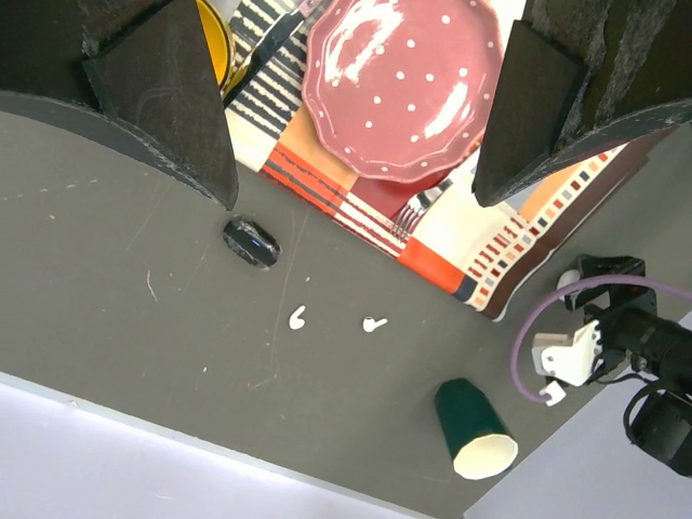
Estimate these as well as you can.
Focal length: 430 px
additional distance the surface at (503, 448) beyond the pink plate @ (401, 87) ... 5.0 in
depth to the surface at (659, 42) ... 2.4 in
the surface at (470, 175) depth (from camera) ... 18.7 in
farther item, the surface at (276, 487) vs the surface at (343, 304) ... The surface at (276, 487)
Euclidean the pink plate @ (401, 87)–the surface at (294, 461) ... 22.0 in
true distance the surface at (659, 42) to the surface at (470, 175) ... 16.9 in
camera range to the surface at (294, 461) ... 25.8 in
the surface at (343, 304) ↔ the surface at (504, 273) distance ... 8.3 in
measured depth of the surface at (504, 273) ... 21.3 in
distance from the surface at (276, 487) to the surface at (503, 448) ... 14.0 in
